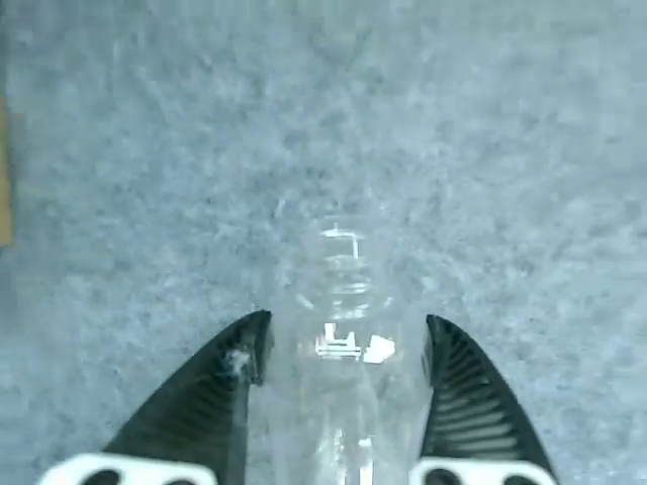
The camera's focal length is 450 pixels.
Check whether the distance from the camera to the spot at pixel x=158, y=117 exceeds 30 cm. (Y/N) -> N
Tell me the distance between the camera and the spot at pixel x=328, y=268. I need it in centimeters. -> Looks like 15.5 cm.
distance from the spot at pixel x=267, y=116 to the spot at pixel x=158, y=117? I need it in centimeters. -> Somewhere around 3.4 cm.
Say how much deeper the spot at pixel x=55, y=360 sits than the spot at pixel x=195, y=49. I need it in centimeters. -> I'd say 2.6 cm.
How far away from the viewer does the spot at pixel x=361, y=176 sit? I need it in centimeters. -> 15.2 cm, roughly.
